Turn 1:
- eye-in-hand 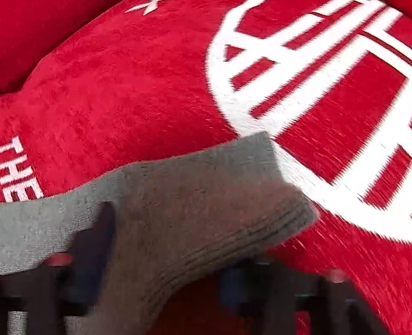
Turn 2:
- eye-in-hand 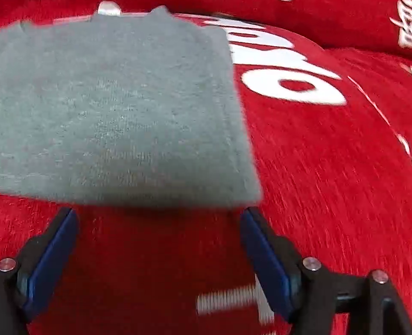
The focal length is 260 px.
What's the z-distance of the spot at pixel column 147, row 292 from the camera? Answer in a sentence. The depth is 11.3 centimeters.
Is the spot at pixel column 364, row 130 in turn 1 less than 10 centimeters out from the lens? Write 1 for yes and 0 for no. 0
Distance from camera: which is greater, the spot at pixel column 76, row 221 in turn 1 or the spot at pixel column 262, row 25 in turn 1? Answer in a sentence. That's the spot at pixel column 262, row 25 in turn 1.
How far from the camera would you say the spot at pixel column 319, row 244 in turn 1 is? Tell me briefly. Approximately 11.4 centimeters.
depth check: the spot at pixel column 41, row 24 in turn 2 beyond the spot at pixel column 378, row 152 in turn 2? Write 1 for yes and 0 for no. 1
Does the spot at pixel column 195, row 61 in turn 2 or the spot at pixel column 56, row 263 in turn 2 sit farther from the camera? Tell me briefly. Farther: the spot at pixel column 195, row 61 in turn 2
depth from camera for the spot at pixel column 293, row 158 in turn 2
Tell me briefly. Estimated at 17.8 centimeters.
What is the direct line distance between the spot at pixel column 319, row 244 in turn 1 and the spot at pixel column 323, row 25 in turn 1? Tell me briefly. Best guess: 18.1 centimeters.
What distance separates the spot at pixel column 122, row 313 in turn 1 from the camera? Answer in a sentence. It's roughly 11.2 centimeters from the lens.
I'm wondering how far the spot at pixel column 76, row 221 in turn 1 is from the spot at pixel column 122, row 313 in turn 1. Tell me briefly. Just about 6.5 centimeters.
